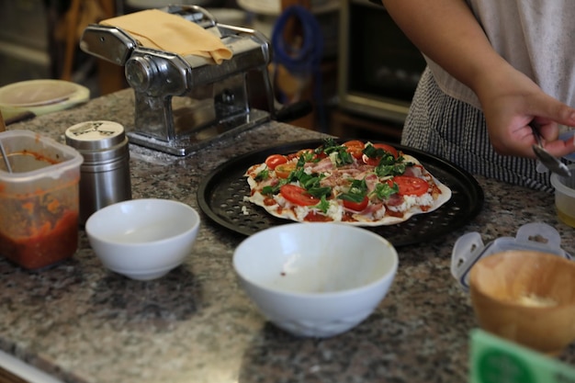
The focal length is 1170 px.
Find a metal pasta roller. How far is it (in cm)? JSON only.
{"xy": [192, 84], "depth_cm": 143.6}
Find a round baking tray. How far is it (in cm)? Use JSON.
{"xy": [404, 233], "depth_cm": 123.4}
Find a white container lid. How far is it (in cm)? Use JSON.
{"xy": [521, 242], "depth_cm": 117.7}
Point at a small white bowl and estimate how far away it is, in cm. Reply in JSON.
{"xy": [316, 275], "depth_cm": 111.5}
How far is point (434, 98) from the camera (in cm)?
148.1
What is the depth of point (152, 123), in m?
1.511
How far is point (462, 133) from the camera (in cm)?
144.1
